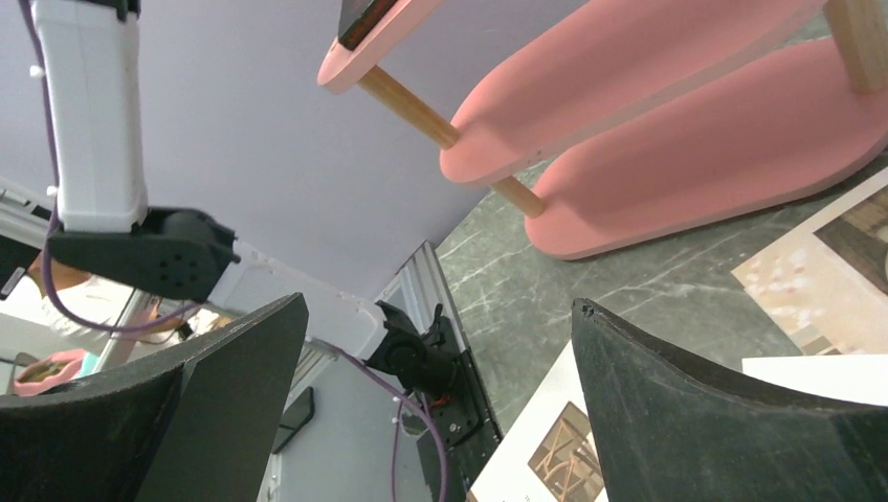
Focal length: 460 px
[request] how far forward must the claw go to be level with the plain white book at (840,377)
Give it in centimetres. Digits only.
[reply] 3.1
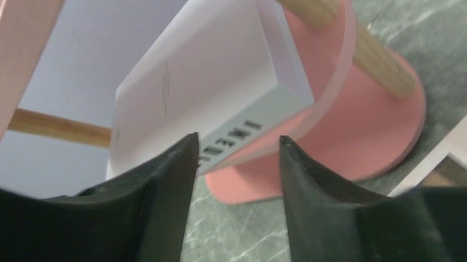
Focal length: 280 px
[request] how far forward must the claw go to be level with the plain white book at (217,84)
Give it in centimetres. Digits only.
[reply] 7.0
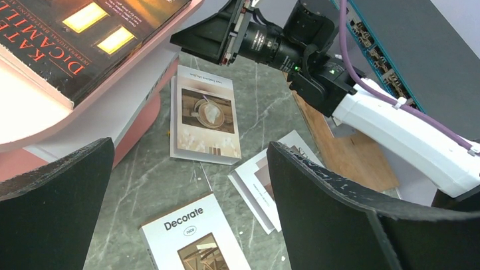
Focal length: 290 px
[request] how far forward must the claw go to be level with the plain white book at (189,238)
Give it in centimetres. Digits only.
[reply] 7.1
